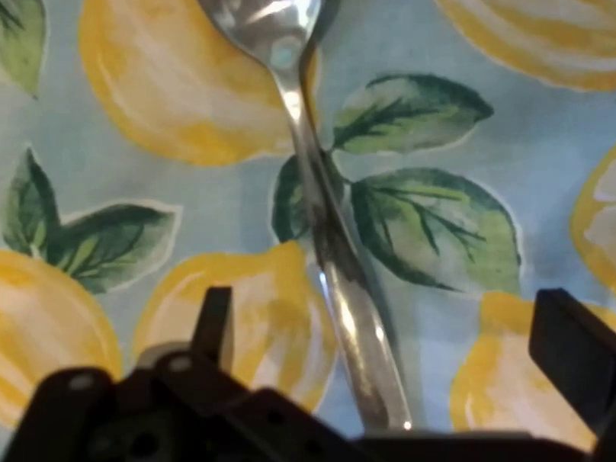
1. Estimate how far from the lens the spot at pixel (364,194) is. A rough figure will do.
Approximately 170 mm
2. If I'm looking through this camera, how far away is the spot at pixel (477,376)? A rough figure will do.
Approximately 179 mm
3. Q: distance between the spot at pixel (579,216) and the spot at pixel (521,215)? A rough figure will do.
Approximately 16 mm
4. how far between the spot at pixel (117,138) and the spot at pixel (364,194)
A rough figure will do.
Approximately 80 mm
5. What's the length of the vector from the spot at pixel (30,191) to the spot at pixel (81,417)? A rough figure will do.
Approximately 114 mm
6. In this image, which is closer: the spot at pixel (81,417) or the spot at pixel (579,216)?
The spot at pixel (81,417)
